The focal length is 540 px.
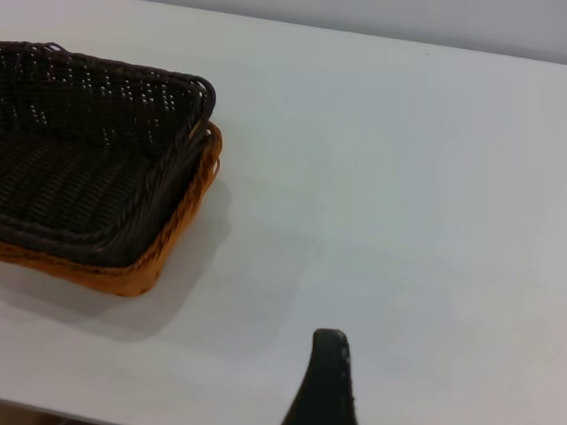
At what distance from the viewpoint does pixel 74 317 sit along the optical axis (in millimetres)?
499

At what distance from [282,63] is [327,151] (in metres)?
0.160

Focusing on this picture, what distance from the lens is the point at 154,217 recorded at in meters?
0.467

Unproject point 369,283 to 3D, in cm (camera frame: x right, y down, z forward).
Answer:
(8.3, 6.9, 53.0)

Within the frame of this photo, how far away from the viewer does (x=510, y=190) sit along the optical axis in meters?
0.602

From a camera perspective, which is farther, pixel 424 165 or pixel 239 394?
pixel 424 165

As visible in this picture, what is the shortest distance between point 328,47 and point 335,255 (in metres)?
0.323

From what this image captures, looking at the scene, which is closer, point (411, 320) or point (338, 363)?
point (338, 363)

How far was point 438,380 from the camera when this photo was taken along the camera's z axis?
0.478 metres

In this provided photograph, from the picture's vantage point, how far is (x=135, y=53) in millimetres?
712

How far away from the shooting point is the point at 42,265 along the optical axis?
0.471m

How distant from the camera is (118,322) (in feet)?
1.636

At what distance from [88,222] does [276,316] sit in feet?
0.700

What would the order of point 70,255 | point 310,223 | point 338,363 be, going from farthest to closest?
1. point 310,223
2. point 70,255
3. point 338,363

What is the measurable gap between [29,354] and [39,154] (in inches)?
9.01

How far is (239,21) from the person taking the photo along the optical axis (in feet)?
2.493

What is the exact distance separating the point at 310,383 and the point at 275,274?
431 millimetres

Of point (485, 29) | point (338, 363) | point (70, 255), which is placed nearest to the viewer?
point (338, 363)

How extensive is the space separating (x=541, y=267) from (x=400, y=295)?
147 millimetres

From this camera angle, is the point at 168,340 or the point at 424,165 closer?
the point at 168,340

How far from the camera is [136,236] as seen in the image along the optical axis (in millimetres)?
444

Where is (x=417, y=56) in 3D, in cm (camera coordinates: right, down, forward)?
(17.6, -20.6, 72.7)

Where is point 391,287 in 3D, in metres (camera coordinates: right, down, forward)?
(0.104, 0.072, 0.528)
